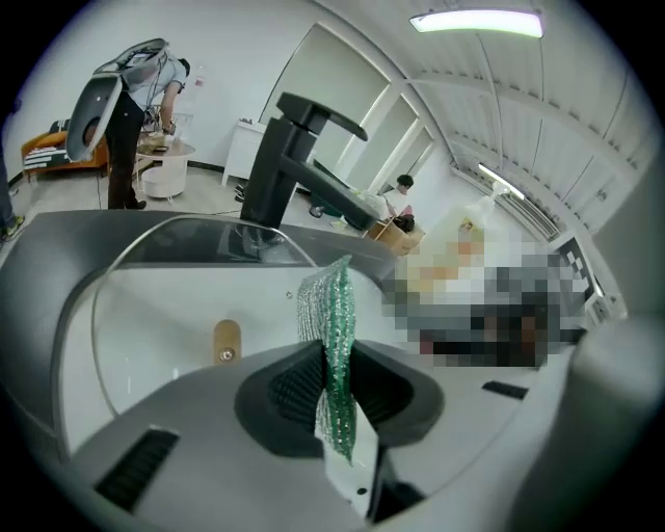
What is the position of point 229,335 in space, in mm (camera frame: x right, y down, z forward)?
(-126, 87, 161)

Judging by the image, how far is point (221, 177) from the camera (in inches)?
63.96

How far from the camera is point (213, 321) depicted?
6.78 inches

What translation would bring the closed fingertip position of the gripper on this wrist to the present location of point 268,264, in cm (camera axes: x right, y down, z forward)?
(-9.0, -5.2, 8.1)

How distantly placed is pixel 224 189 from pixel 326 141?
1695mm

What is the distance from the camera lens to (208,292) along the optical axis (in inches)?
6.27

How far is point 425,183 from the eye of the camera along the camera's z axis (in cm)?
343.4

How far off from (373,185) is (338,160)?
0.993 m

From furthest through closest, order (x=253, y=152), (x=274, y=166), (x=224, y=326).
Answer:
(x=253, y=152), (x=224, y=326), (x=274, y=166)

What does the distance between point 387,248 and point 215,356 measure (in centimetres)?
46.2

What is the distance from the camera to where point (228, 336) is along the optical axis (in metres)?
0.159

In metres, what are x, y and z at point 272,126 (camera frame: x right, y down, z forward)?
(-0.059, -0.136, 0.119)

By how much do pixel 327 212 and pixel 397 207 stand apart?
106.6 centimetres

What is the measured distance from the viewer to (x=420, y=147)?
104.39 inches

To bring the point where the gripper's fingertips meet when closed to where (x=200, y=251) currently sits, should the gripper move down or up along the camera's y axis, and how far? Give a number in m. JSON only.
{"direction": "up", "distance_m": 0.066}

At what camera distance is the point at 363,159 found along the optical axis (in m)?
2.547

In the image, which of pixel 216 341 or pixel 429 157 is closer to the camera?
pixel 216 341

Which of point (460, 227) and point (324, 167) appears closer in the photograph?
point (460, 227)

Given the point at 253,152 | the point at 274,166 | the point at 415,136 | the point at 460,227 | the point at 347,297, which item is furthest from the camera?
the point at 415,136

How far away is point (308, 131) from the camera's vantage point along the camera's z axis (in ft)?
0.405

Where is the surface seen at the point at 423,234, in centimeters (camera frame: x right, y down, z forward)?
(167.8, -54.4, 263.5)

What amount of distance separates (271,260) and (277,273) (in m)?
0.023

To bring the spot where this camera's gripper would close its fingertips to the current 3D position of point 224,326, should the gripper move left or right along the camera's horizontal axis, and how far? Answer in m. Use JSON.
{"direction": "left", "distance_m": 0.142}

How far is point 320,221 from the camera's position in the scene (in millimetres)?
2145

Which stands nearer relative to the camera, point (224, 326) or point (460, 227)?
point (224, 326)

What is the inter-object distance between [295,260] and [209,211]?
4.968 feet

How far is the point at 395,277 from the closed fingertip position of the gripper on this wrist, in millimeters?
272
